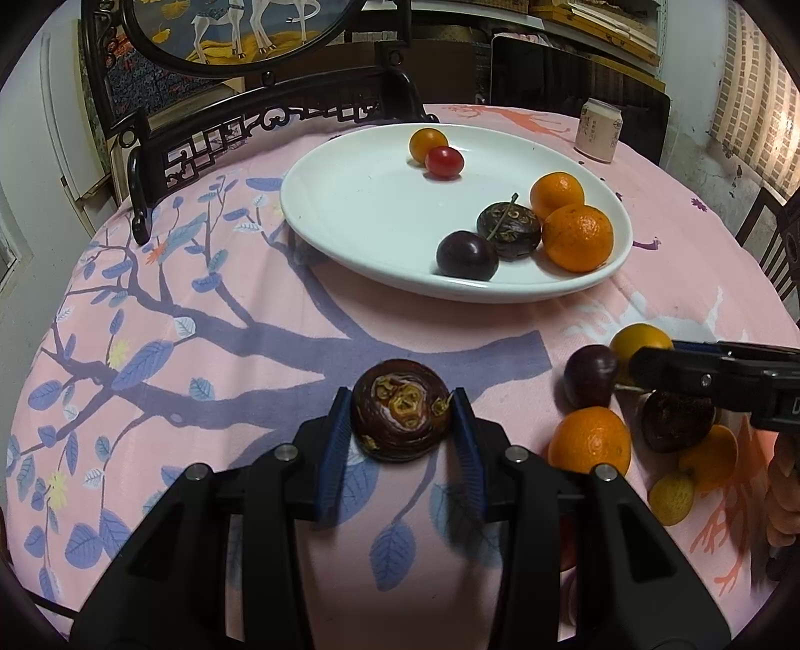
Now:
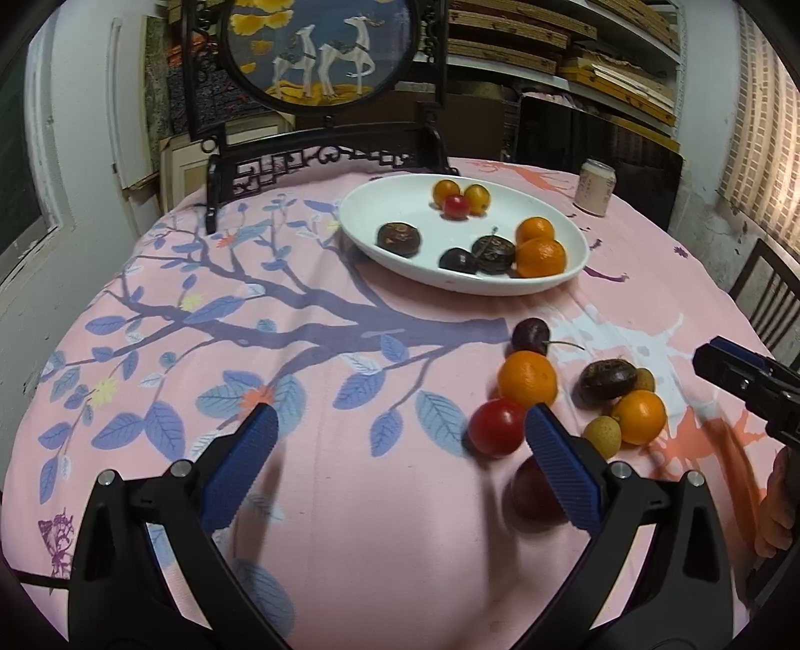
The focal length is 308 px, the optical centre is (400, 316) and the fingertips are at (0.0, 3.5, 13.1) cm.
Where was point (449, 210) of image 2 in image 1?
[435, 167]
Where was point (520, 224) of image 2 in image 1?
[536, 183]
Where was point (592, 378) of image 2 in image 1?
[665, 424]
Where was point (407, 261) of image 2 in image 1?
[392, 266]
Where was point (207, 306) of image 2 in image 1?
[134, 360]
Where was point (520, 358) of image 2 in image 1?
[586, 421]
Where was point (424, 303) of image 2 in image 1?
[418, 321]
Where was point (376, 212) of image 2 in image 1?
[335, 182]
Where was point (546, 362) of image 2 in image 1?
[619, 422]
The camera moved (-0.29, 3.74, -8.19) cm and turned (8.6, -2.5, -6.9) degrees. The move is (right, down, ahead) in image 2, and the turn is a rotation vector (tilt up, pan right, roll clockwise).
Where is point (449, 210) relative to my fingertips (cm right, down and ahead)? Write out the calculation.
Same point in image 1: (435, 167)
Lens distortion: too large to triangulate
Depth by eye ≈ 33.0 cm
Right of the camera ≈ 5.6 cm
Down from the camera ≈ -12.0 cm
From the fingertips = (right, down, depth) − fingertips = (5.6, -12.0, 33.0) − (0.0, 3.5, 13.1) = (5.6, -15.5, 19.9) cm
If I closed now, would that point be between the fingertips? no
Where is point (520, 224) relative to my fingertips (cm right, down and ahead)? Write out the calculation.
Same point in image 1: (536, 183)
Lens distortion: too large to triangulate
Depth by eye ≈ 27.4 cm
Right of the camera ≈ 11.7 cm
Down from the camera ≈ -9.0 cm
From the fingertips = (right, down, depth) − fingertips = (11.7, -9.0, 27.4) − (0.0, 3.5, 13.1) = (11.7, -12.5, 14.3) cm
If I closed now, would that point be between the fingertips? no
